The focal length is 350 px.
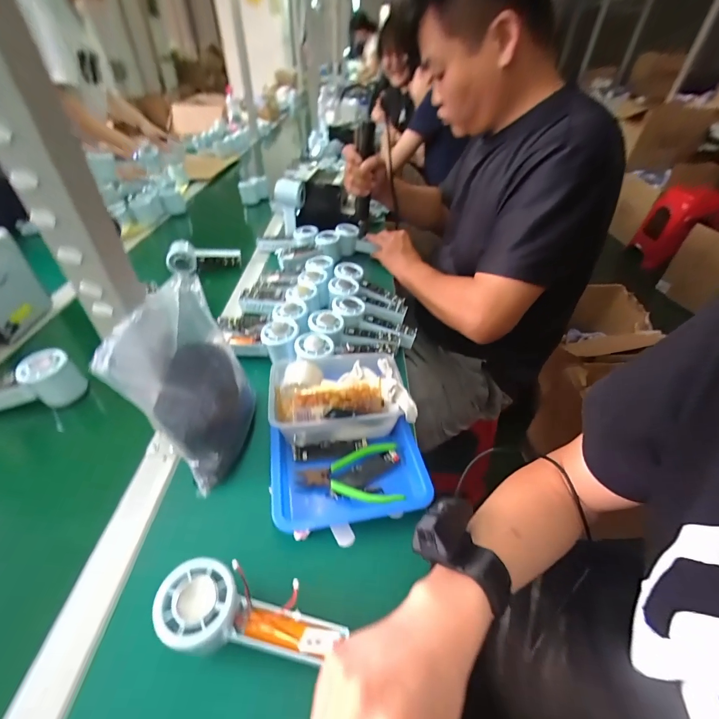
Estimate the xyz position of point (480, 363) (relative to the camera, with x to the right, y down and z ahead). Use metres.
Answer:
(0.261, 0.009, 0.752)

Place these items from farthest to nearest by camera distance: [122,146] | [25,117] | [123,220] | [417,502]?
[122,146] → [123,220] → [417,502] → [25,117]

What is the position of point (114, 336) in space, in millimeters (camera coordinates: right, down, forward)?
(-212, -20, 303)

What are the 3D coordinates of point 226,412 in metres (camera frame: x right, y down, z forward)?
(-0.147, 0.059, 0.388)

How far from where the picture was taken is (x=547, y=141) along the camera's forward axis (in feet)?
1.722

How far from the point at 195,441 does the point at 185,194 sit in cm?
119.3

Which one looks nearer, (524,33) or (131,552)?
(131,552)

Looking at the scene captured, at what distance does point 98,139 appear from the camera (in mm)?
1251

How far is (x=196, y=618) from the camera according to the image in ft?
0.871

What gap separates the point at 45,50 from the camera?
103.4 cm

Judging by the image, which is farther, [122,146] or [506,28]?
[122,146]

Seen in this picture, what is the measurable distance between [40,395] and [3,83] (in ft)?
1.298

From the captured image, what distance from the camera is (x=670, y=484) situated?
248 millimetres

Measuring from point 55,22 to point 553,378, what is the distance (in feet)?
5.963

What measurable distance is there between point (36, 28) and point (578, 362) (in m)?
1.851

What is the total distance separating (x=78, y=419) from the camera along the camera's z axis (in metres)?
0.521

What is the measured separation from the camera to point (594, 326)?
4.962 ft

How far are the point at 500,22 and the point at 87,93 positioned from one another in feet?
4.627

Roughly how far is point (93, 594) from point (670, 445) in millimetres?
526

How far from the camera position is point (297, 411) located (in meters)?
0.414

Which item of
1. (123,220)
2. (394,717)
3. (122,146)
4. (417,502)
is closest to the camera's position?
(394,717)

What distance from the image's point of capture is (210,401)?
1.233 ft
